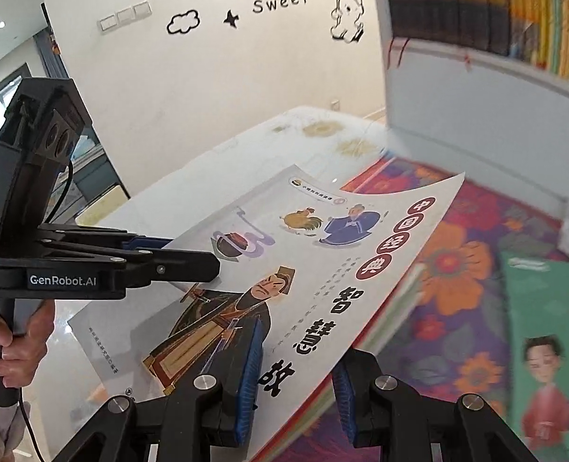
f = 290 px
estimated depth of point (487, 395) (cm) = 16
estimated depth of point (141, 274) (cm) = 13
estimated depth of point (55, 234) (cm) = 15
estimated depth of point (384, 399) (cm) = 7
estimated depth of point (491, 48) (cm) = 29
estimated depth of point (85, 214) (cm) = 112
